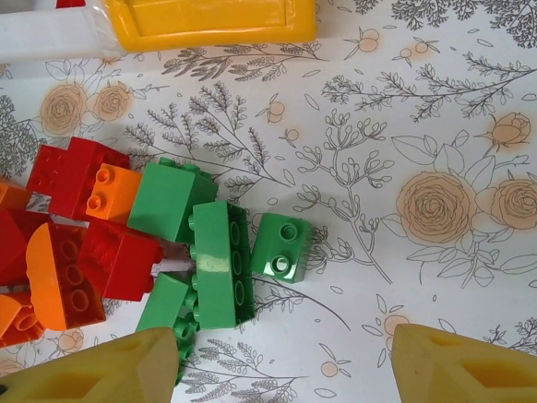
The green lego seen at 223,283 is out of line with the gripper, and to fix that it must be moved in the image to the right.
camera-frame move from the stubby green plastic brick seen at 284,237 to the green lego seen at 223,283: 3.0 cm to the left, 2.3 cm down and 0.1 cm forward
